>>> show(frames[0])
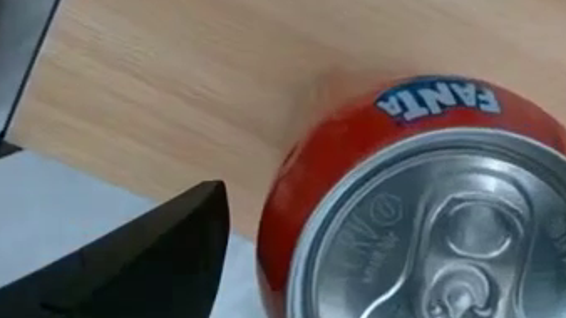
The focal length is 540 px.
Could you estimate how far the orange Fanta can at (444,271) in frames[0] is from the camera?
approximately 3.4 inches
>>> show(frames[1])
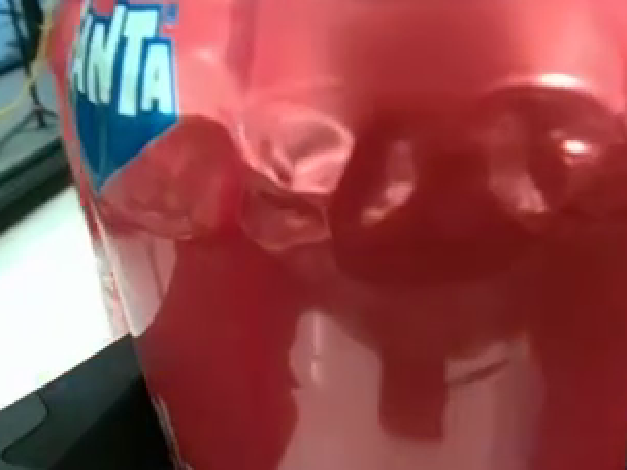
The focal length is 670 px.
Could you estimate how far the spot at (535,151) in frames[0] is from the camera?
approximately 3.1 inches
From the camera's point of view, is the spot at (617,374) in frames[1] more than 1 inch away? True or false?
true
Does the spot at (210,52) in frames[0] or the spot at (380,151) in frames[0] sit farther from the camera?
the spot at (210,52) in frames[0]
